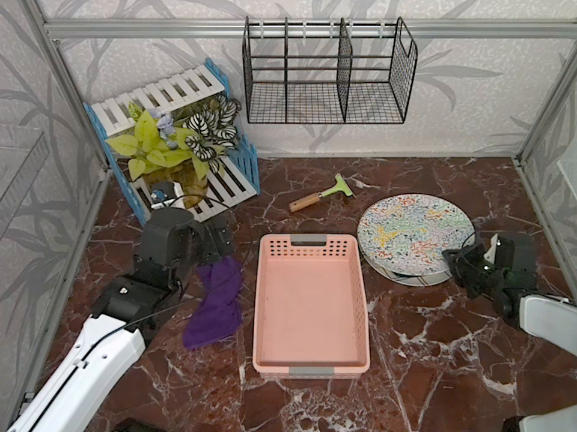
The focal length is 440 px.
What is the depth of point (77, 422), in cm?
44.8
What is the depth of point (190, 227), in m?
0.585
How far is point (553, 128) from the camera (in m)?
1.154
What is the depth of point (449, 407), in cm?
82.3
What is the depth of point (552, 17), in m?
0.966
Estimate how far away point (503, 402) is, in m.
0.826
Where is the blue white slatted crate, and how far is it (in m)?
(106, 115), 0.926 m
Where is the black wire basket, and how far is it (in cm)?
(294, 72), 106.2 cm
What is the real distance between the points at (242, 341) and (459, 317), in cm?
45.8
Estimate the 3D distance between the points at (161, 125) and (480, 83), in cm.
77.4
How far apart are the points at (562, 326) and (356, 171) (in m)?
0.693
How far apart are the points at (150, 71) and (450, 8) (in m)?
0.701
